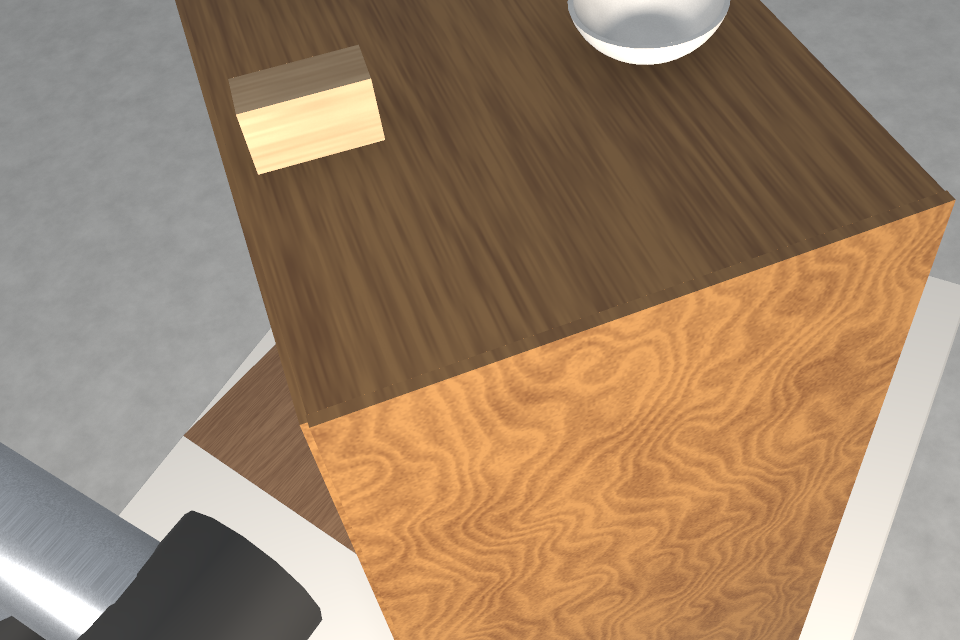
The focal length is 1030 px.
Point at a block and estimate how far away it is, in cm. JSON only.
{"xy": [307, 109], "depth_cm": 50.9}
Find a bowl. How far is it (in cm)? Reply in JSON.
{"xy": [647, 27], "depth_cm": 56.7}
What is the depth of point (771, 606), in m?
0.79
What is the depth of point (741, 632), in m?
0.81
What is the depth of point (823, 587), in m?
0.94
